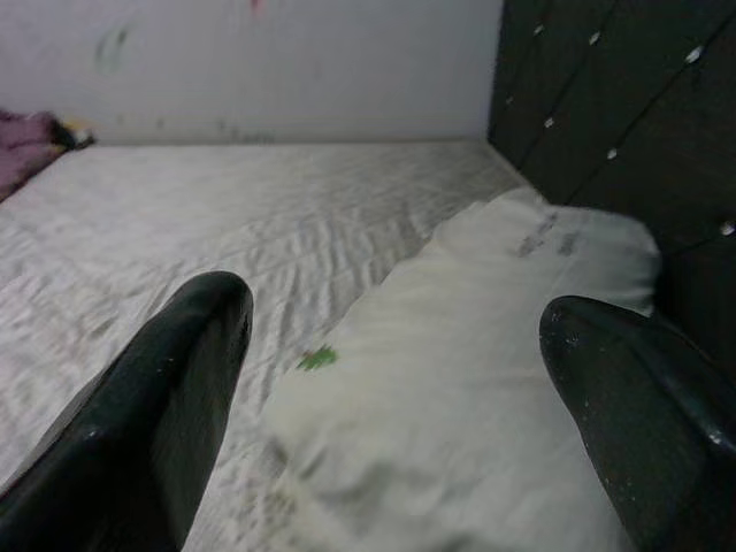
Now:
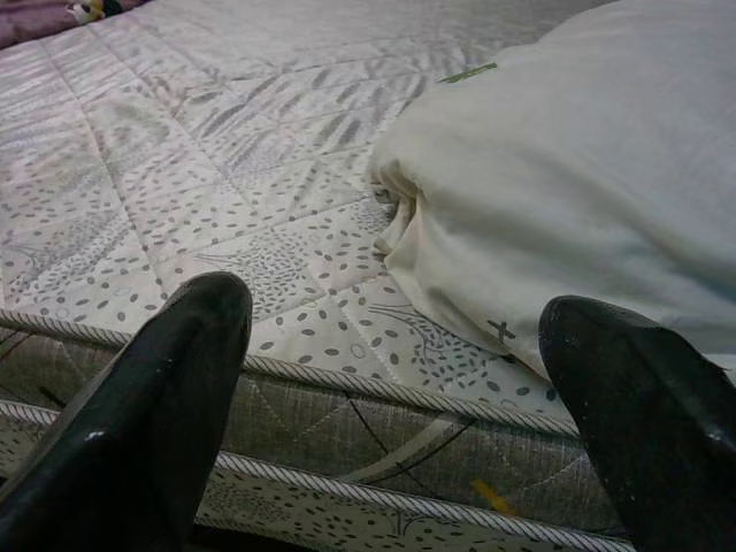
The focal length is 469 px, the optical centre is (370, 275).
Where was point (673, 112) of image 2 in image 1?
[454, 426]
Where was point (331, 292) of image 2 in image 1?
out of view
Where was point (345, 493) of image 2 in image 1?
out of view
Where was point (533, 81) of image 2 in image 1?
[369, 388]
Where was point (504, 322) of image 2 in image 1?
out of view
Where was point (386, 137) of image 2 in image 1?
[273, 421]
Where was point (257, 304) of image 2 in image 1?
out of view
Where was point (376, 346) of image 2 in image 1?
out of view
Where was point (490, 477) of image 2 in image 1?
out of view
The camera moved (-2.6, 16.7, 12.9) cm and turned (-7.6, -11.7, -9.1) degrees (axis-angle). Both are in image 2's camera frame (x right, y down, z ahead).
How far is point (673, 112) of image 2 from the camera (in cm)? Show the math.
Match in image 1: (454, 426)
Lens distortion: small
Without the rotation = (454, 426) rotated by (7.6, 11.7, 9.1) degrees = (532, 385)
Shift in y = 385 - 112 = 273 px
Pixels from centre = 385 - 275 = 110 px
Depth = (focal length * move down - pixels from centre * move ahead) / shift = (469 * 16.7 - 110 * 12.9) / 273 = (7832.3 - 1419) / 273 = 6413.3 / 273 = 23.5 cm
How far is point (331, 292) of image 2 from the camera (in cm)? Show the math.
Match in image 1: out of view, so can't triangulate
Depth by eye ≈ 33.1 cm
